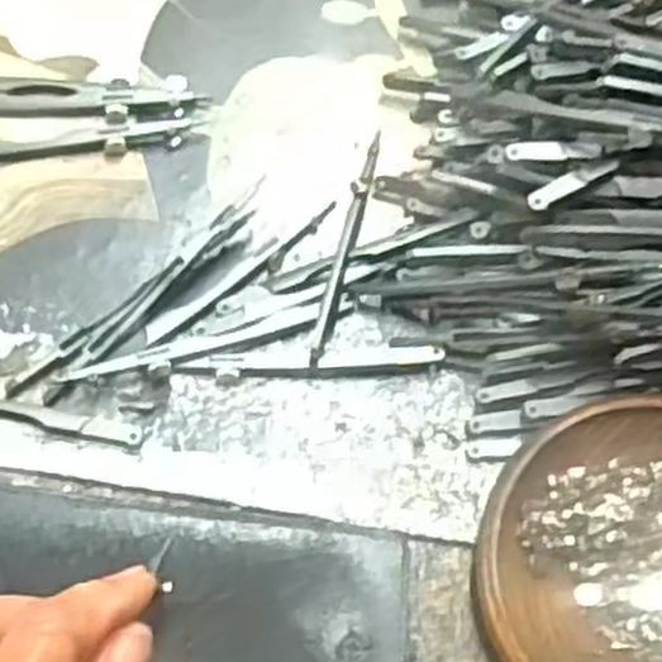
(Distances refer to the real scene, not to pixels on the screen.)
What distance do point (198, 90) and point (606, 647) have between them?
0.253 metres

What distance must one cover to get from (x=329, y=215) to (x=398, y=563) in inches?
5.48

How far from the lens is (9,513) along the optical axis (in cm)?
29.4

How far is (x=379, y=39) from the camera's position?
41.8cm

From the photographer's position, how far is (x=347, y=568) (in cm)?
29.6

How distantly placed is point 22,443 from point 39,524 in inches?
1.36

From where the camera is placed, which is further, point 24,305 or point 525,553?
point 24,305

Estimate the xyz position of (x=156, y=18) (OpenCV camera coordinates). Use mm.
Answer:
(-72, -127, 412)

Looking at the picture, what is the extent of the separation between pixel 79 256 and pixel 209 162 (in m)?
0.063

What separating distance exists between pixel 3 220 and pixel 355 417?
14.6 cm

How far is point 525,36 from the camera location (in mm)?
361

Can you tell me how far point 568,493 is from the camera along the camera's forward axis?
0.313m

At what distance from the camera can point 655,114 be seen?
1.076ft

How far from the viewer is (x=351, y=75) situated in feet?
1.332

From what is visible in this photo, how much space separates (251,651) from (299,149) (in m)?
0.194

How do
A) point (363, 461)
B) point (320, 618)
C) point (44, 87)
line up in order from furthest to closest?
1. point (44, 87)
2. point (363, 461)
3. point (320, 618)

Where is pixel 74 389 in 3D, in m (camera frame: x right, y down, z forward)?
(-0.086, 0.020, 0.328)

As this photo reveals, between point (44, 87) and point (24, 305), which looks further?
point (44, 87)

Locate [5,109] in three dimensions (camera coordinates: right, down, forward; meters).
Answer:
(-0.124, -0.084, 0.379)

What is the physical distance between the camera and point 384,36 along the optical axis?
0.419 m

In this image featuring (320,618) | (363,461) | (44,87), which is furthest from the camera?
(44,87)

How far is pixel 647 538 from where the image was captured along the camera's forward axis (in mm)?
306
